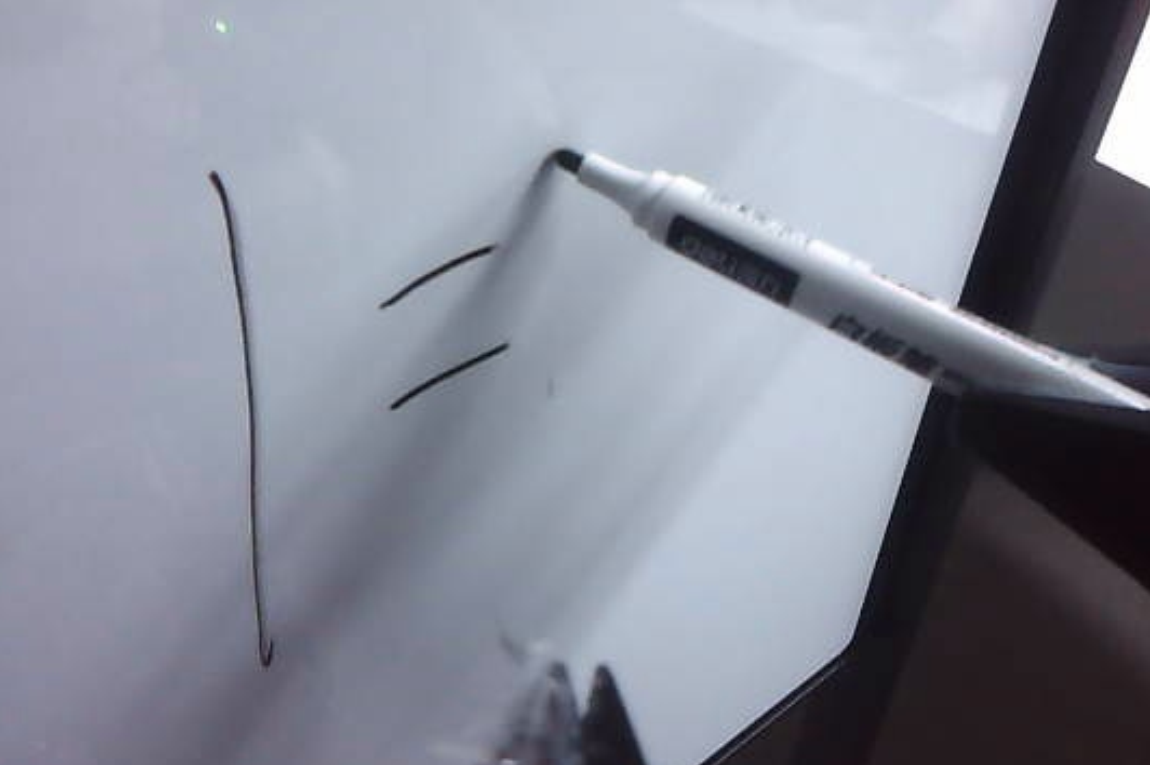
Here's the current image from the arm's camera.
Prompt: How long do you think the marker pen at [950, 346] is? Reply in plain English.
Response: Probably 111 mm.

Prompt: Would a ruler show the marker pen at [950, 346] as wider than 30 mm? Write 1 for yes and 0 for no.
Response: 0

Prompt: How far off is the marker pen at [950, 346] from whoever took this picture? Reply in plain English.
Response: About 181 mm.

